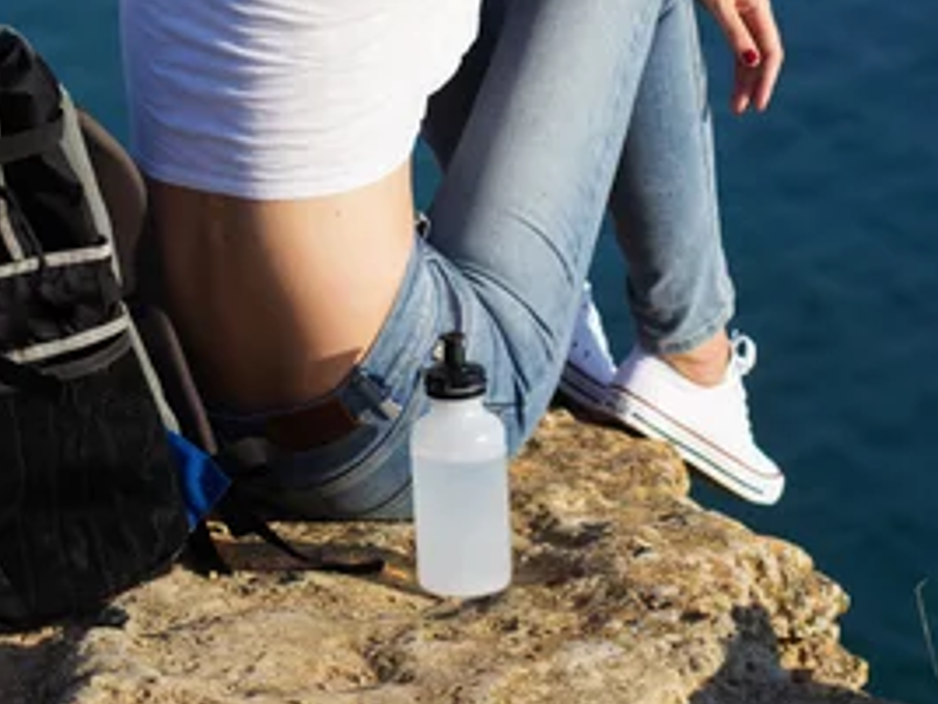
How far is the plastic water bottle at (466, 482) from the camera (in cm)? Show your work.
Edges: (454, 332), (461, 602)
Actual span ~ 35.6 cm
Span in the image = sqrt((461 - 454)**2 + (602 - 332)**2) = 270 px
Focal length ~ 2780 px
Distance from the camera = focal length * actual span / span in the image = 2780 * 35.6 / 270 = 366.5 cm
